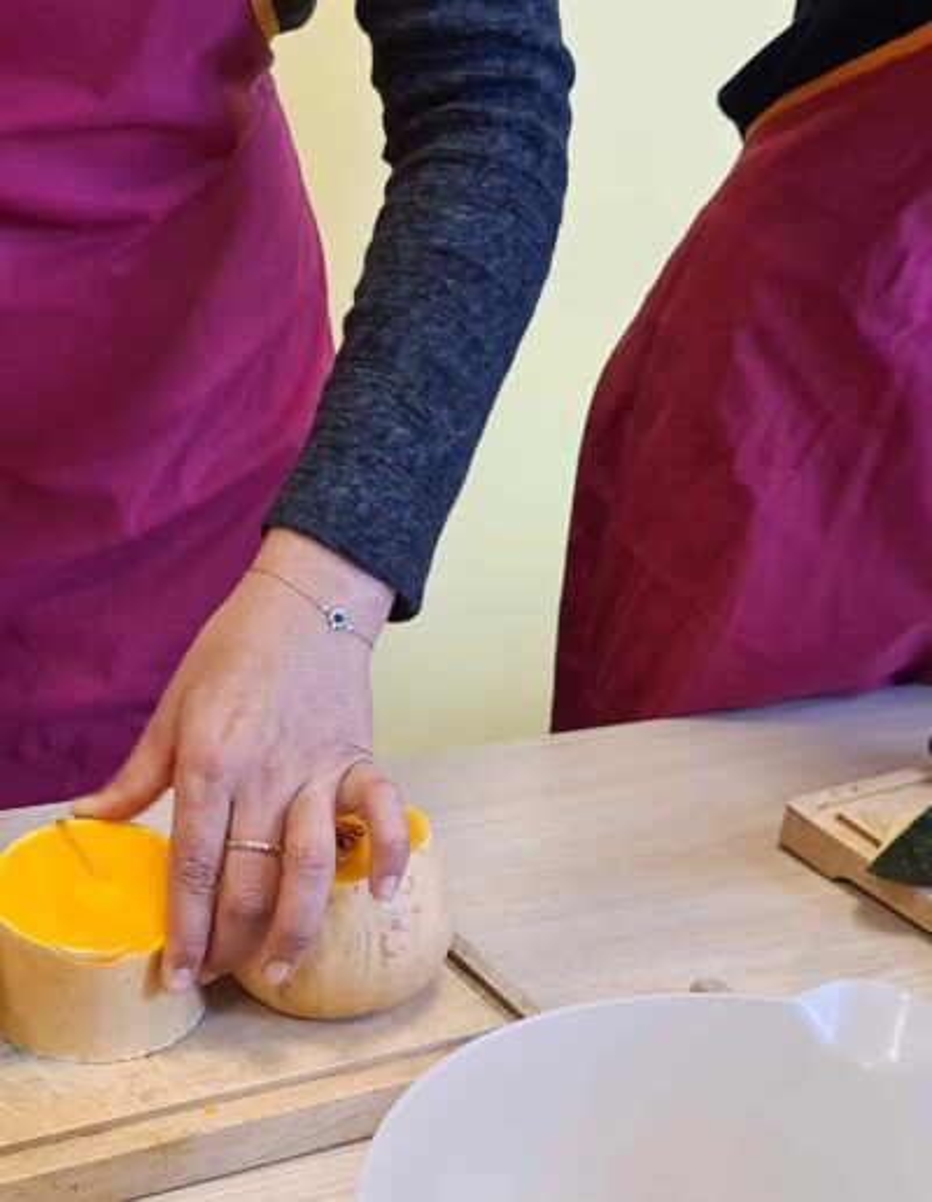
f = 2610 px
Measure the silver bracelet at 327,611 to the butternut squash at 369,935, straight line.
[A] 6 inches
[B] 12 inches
[A]

